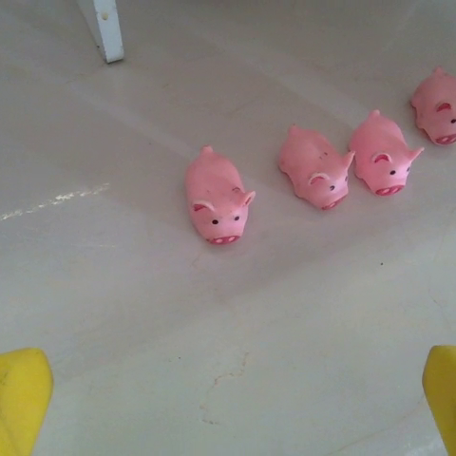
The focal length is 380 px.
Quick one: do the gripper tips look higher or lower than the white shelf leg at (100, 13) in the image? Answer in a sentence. The gripper tips are lower in the image.
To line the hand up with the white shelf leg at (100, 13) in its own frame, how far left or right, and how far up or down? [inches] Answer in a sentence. In the tool frame, pointing the fingers straight at the white shelf leg at (100, 13) calls for a shift of 2.9 inches left and 3.5 inches up.
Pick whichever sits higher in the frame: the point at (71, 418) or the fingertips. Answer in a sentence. The fingertips are higher in the frame.
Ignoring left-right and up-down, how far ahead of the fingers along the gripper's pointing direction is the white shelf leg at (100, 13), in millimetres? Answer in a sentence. To be level with the white shelf leg at (100, 13), the gripper must still advance 165 millimetres.
